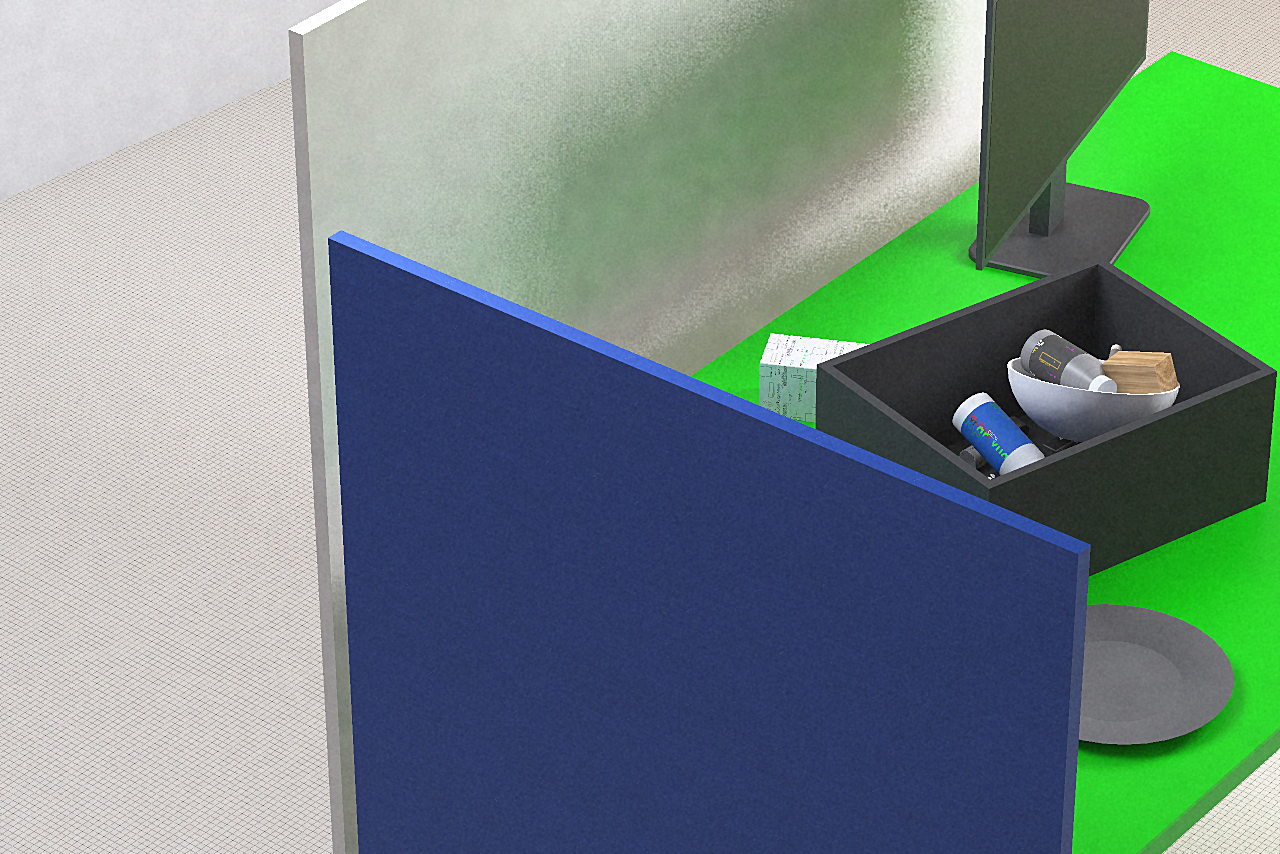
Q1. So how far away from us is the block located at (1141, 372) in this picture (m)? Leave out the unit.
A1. 4.80

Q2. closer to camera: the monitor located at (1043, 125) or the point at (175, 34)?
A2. monitor located at (1043, 125)

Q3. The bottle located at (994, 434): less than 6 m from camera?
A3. Yes

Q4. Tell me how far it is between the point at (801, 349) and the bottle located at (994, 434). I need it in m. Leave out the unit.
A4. 0.33

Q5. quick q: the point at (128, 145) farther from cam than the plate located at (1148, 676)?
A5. Yes

